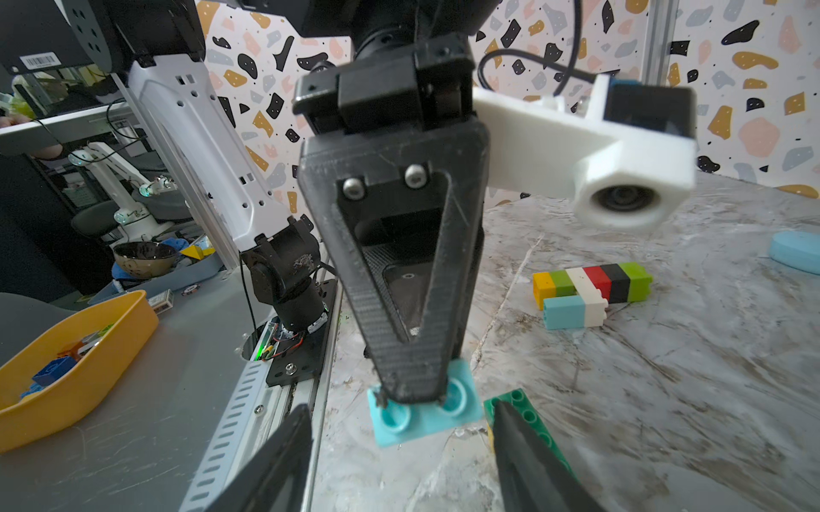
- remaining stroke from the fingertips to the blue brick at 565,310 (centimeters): 19
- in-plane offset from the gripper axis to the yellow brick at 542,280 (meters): right: 0.17; down: 0.10
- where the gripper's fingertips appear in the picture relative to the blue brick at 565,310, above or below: below
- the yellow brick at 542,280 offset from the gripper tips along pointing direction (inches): 10
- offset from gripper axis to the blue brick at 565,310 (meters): right: 0.17; down: 0.10
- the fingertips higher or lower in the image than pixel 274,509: higher
